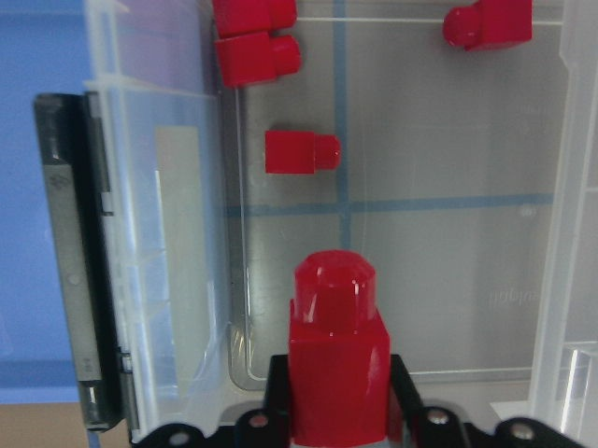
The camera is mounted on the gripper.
### Locate a rounded stub with one point. If something is missing from the image, reply absent.
(335,291)

